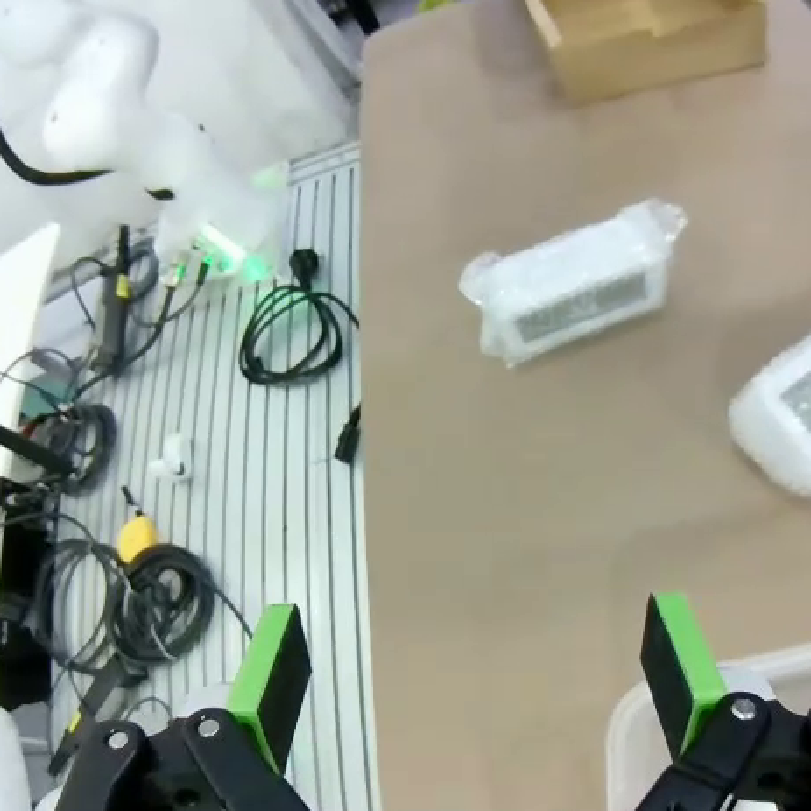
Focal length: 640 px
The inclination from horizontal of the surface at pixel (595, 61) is 89°.
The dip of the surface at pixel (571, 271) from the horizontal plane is 2°.
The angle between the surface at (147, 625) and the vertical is 81°.
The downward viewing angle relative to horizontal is 57°.
